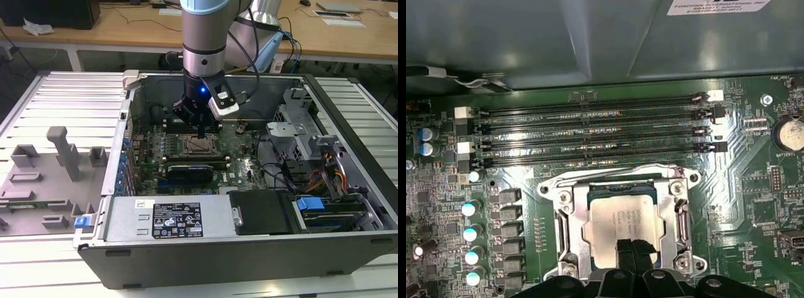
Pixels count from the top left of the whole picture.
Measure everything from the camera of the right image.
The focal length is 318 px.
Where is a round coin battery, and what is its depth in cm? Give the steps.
Position in the image: (793, 132)
Opposite edges: (791, 118), (791, 151)
Span in pixels = 151 − 118 = 33 px
True span ≈ 2.1 cm
Depth = focal length × true span ÷ span in pixels = 318 × 2.1 ÷ 33 = 20.2 cm
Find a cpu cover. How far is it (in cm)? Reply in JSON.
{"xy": [667, 187], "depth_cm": 19.5}
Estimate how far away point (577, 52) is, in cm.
14.0
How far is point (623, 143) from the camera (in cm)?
19.9
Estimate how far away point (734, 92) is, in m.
0.205
